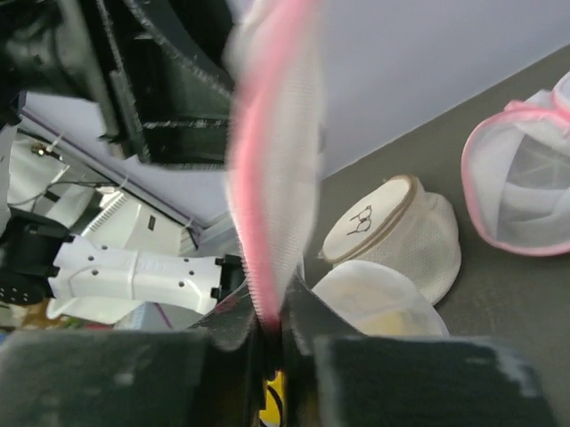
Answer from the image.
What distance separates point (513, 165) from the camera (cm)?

The camera is 39.8 cm from point (513, 165).

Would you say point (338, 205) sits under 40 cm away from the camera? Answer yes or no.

No.

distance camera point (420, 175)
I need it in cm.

It's roughly 52.8 cm from the lens.

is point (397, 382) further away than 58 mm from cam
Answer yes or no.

No.

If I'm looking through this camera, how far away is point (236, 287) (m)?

About 0.441 m from the camera.

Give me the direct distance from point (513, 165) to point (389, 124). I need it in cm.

approx 26.9 cm

